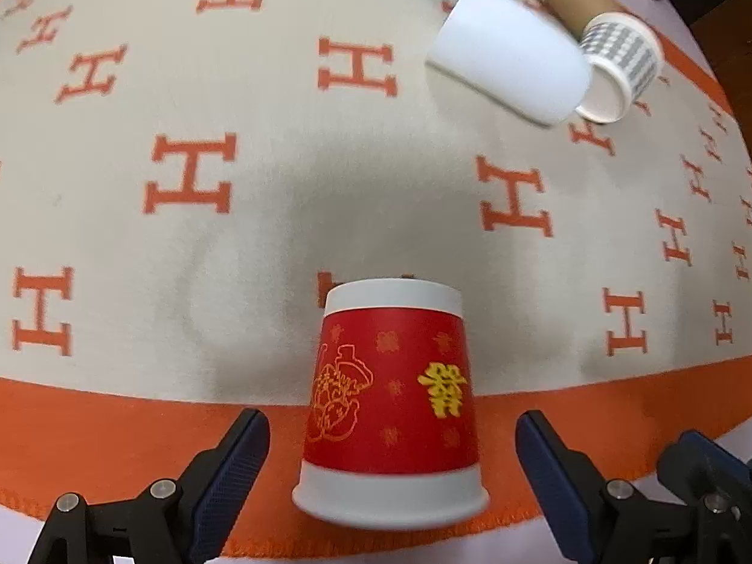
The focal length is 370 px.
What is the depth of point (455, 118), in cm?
19.9
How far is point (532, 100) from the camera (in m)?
0.186
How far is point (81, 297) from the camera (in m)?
0.135
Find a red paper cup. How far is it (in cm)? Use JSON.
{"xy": [391, 435], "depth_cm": 10.8}
